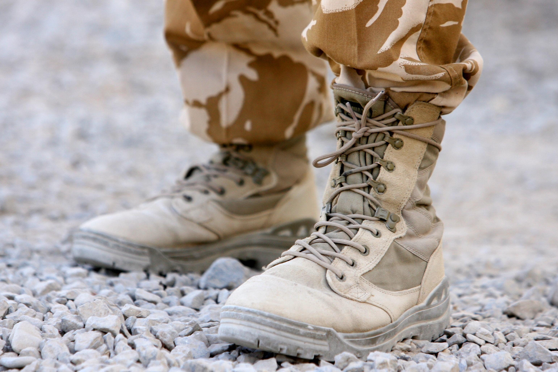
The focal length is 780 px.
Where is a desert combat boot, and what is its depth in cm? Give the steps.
Position in the image: (357, 245)
Edge pixels: (303, 356), (424, 102)
Apparent size = √((424 - 303)² + (356 - 102)²) = 281 px
Actual size ≈ 26.1 cm
Depth = focal length · actual size / apparent size = 780 · 26.1 / 281 = 72.4 cm
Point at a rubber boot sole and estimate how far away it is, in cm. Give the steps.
Position in the image: (187, 255)
Edge pixels: (73, 255), (312, 230)
Apparent size = √((312 - 73)² + (255 - 230)²) = 240 px
Actual size ≈ 29.2 cm
Depth = focal length · actual size / apparent size = 780 · 29.2 / 240 = 94.9 cm
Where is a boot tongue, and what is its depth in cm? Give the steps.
Position in the image: (355, 159)
Edge pixels: (341, 248), (365, 91)
Apparent size = √((365 - 341)² + (248 - 91)²) = 159 px
Actual size ≈ 15.0 cm
Depth = focal length · actual size / apparent size = 780 · 15.0 / 159 = 73.6 cm
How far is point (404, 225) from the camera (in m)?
0.738
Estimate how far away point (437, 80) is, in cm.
68.9
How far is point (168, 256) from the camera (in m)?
0.936
